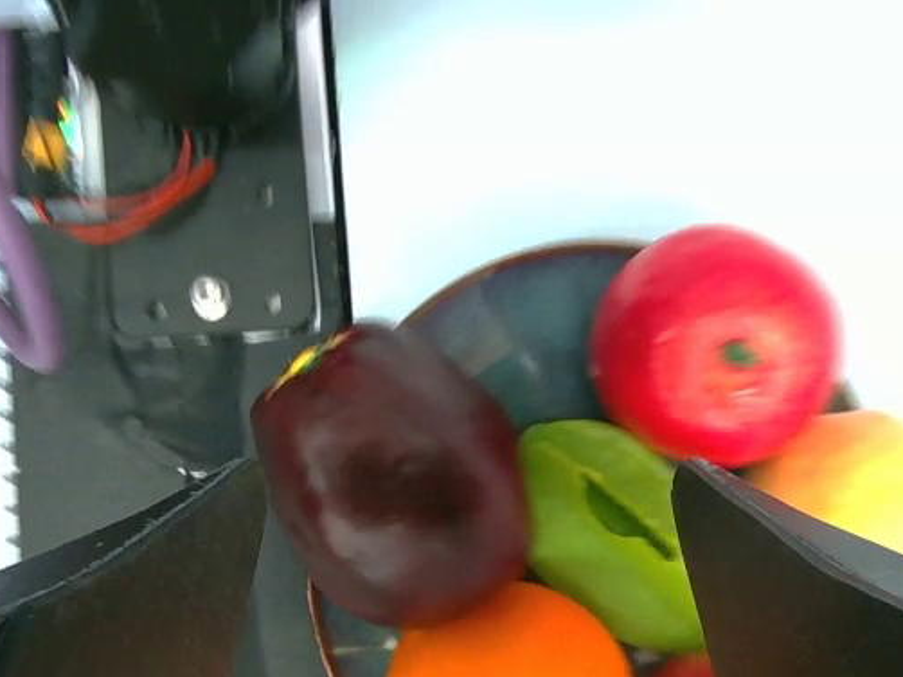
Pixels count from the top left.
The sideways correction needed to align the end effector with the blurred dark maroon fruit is 1.9 centimetres to the left.
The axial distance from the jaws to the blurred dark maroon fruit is 1.5 centimetres.
